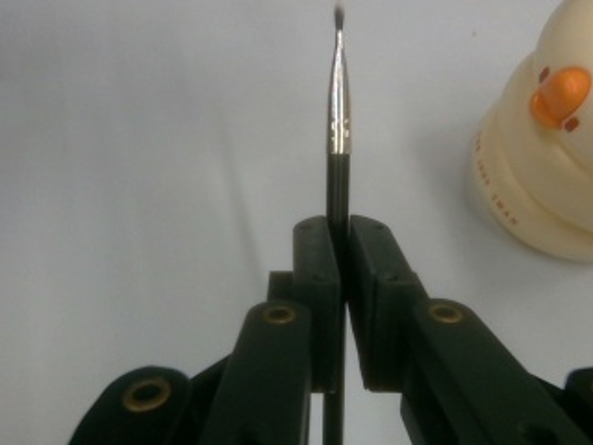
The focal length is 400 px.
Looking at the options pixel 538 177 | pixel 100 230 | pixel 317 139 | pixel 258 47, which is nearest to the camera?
pixel 538 177

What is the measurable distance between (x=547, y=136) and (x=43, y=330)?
24.3 cm

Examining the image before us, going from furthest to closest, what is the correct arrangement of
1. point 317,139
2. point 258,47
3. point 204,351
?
point 258,47, point 317,139, point 204,351

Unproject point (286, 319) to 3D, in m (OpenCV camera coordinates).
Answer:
(-0.002, 0.016, 0.065)

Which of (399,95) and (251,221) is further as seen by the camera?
(399,95)

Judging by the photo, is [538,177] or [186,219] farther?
[186,219]

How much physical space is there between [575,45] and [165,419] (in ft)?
0.56

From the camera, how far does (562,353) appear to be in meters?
0.19

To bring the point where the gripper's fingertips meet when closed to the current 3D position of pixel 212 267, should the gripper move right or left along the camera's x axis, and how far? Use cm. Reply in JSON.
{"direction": "left", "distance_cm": 5.3}

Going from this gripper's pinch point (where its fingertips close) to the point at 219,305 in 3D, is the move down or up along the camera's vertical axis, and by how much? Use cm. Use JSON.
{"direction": "down", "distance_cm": 3.5}

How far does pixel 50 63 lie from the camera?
258 mm

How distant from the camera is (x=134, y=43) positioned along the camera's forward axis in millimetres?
264

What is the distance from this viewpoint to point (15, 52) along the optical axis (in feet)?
0.86

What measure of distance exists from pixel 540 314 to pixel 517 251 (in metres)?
0.03

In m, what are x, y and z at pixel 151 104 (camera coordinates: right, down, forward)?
(-0.089, -0.072, 0.247)

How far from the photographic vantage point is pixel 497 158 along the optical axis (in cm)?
19.3

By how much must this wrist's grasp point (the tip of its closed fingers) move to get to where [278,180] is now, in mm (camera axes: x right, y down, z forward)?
(-19, -30, 115)

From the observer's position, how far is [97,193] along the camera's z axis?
0.737 feet

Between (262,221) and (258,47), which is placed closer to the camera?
(262,221)

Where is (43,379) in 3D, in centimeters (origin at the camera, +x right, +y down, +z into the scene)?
(-11.9, 7.4, 18.9)

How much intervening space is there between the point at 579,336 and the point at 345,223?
0.18 m

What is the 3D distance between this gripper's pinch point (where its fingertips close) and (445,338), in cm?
5.4

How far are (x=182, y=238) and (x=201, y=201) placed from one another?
0.02 meters

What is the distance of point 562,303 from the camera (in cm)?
20.2

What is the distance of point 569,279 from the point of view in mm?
207

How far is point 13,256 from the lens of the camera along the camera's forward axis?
211 millimetres

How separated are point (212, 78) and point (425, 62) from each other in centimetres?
13.7
